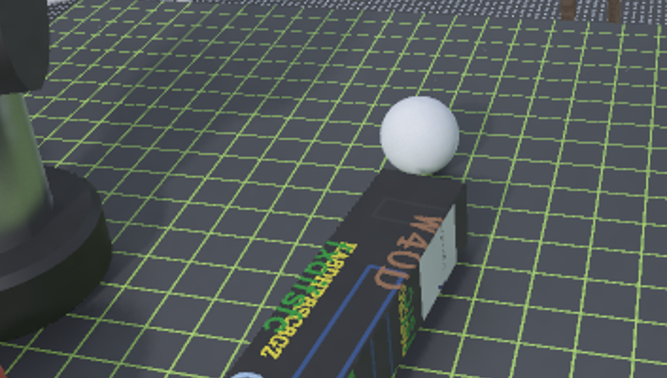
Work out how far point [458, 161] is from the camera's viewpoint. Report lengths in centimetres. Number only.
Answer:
54.6
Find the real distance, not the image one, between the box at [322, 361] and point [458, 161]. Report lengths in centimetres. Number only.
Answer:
20.1
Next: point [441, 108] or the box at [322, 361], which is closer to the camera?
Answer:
box at [322, 361]
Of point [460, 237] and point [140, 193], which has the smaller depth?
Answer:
point [460, 237]
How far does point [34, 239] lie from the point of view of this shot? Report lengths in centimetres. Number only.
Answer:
46.3
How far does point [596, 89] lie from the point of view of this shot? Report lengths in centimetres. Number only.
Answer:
59.8
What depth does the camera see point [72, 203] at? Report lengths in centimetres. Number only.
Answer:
48.5
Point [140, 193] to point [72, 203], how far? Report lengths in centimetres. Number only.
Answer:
6.9
